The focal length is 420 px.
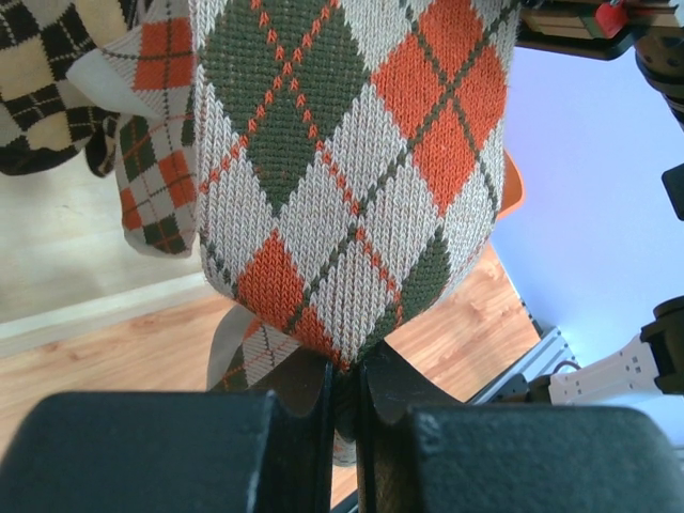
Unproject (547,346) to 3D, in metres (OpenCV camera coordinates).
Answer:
(0.410, 0.180, 0.856)

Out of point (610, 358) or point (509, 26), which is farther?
point (610, 358)

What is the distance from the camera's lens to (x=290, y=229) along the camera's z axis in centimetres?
9.1

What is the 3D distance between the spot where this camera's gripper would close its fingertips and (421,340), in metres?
0.535

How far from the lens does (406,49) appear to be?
0.293ft

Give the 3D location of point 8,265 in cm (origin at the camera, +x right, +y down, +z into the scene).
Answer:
(-31.8, 0.6, 38.4)

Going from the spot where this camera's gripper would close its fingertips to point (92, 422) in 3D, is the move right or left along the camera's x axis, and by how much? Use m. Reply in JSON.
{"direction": "left", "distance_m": 0.019}

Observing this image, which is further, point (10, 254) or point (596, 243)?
point (596, 243)

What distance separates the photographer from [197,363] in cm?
45.0

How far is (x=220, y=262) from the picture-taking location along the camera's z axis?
3.65 inches

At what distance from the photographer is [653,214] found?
73.5 centimetres

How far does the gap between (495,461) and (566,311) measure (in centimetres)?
97.3

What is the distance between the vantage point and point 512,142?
34.49 inches

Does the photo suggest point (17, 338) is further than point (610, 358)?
No

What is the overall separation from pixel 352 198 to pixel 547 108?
869 mm

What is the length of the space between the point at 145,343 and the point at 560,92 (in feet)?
2.692

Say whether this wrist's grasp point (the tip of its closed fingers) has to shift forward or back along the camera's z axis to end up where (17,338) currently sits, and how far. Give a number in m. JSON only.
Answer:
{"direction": "forward", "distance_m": 0.188}

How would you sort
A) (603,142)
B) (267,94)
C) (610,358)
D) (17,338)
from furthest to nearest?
1. (603,142)
2. (610,358)
3. (17,338)
4. (267,94)

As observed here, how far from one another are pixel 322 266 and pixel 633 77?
33.46 inches

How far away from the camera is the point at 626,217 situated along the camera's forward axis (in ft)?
2.510

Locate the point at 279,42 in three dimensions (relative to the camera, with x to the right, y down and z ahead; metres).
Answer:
(-0.014, -0.045, 0.086)

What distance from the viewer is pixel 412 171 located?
0.091m

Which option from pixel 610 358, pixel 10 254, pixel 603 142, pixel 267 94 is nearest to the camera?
pixel 267 94

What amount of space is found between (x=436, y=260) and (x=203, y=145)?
5.6cm

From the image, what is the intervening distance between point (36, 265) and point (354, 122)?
1.421 feet

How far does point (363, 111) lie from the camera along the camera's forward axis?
0.089m

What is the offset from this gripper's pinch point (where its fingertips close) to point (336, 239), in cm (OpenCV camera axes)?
(-0.2, -2.5, -5.8)
